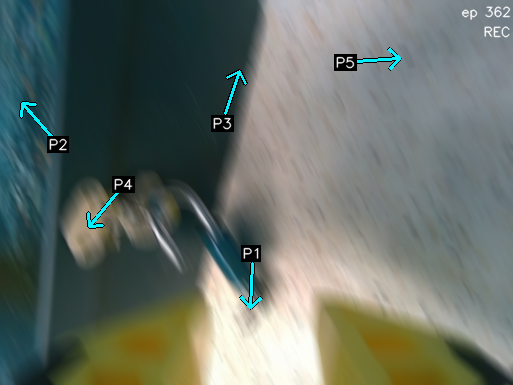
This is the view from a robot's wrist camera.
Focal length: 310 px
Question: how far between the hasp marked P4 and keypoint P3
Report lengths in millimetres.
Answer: Best guess: 79 mm.

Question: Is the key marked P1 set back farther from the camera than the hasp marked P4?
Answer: yes

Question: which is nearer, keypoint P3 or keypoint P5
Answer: Keypoint P5, I think.

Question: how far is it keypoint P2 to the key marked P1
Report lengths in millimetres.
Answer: Close to 105 mm.

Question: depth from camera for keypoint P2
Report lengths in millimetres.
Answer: The camera is 82 mm from keypoint P2.

